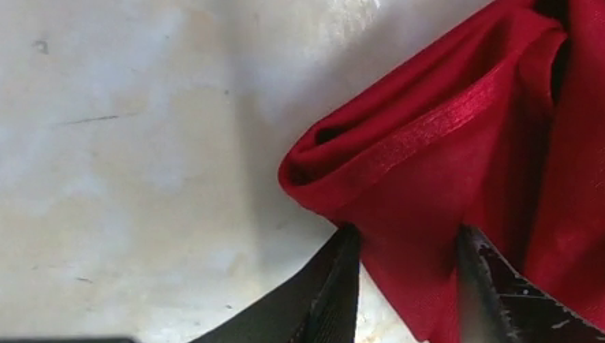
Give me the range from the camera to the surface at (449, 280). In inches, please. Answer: roughly 6.0 in
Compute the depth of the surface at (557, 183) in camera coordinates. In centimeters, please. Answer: roughly 13.5 cm
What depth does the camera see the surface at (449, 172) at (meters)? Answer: roughly 0.136 m
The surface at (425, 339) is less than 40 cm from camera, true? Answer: yes
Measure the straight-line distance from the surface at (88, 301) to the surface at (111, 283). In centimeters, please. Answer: roughly 0.6 cm
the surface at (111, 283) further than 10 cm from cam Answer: yes
